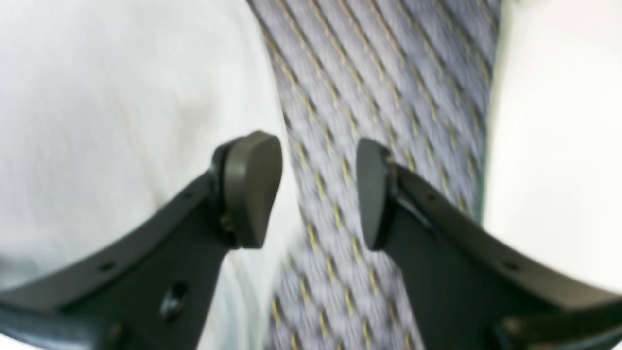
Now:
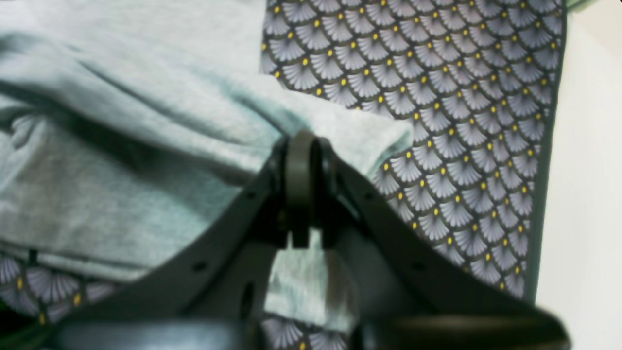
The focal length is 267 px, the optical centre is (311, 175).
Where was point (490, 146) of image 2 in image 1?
hidden
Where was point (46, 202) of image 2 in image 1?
out of view
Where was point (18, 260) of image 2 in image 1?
out of view
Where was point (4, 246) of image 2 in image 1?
out of view
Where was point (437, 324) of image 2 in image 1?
on the gripper
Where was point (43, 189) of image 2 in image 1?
out of view
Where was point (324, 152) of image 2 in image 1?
on the gripper
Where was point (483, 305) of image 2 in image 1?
on the gripper
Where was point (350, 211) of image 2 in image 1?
on the gripper
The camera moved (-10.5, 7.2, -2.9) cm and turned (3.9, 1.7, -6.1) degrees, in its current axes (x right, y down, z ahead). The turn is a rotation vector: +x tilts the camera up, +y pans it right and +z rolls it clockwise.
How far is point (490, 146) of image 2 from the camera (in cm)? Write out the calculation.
In image 1: hidden, so can't triangulate
Depth ≈ 27.1 cm
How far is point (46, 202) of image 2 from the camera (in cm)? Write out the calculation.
In image 1: out of view, so can't triangulate
Depth ≈ 15.9 cm
